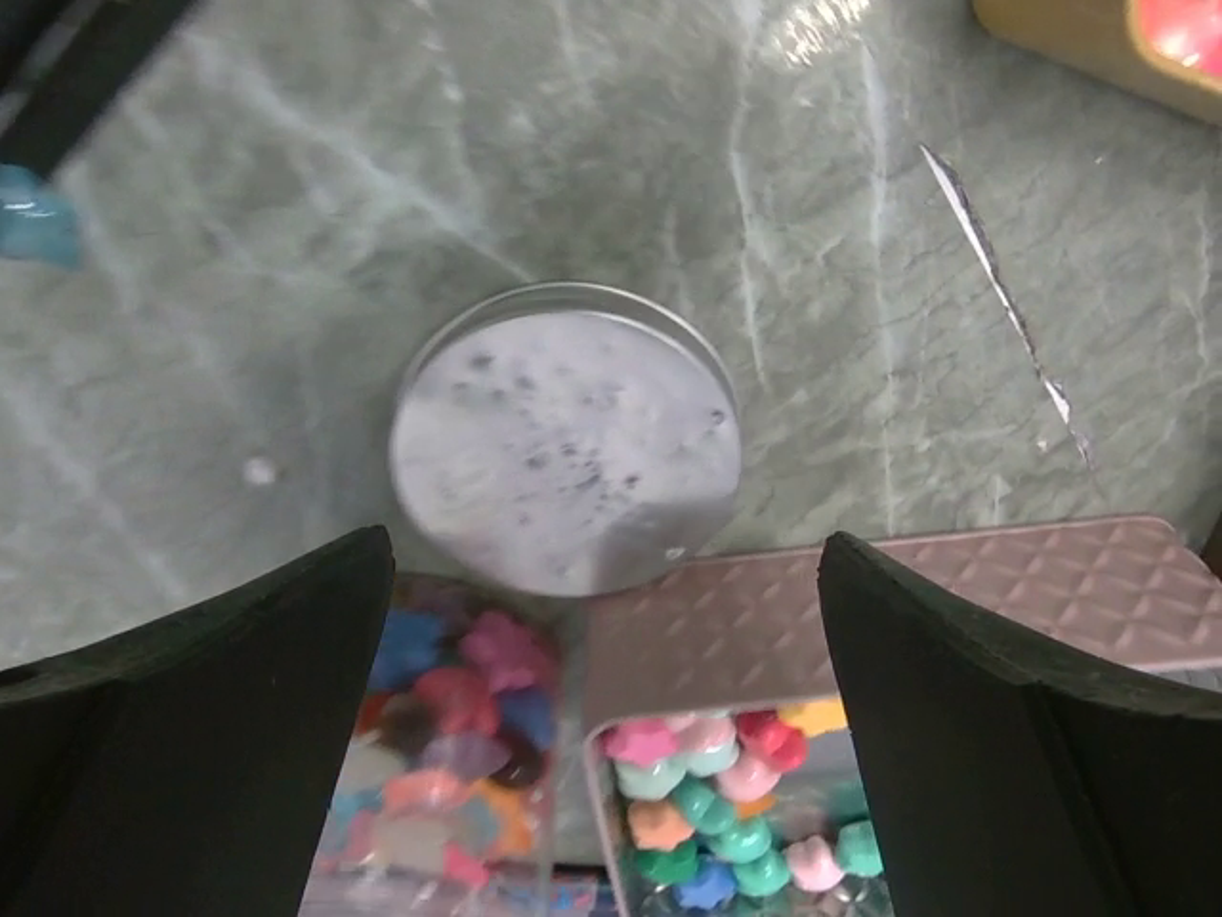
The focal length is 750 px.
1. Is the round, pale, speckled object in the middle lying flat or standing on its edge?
Lying flat
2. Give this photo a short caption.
Round disc and colourful beads on marble
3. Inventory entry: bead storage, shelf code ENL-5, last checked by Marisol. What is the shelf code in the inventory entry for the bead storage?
The shelf code is ENL-5.
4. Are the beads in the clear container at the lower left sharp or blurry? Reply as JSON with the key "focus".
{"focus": "blurry"}
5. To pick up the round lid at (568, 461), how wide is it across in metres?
0.082 m
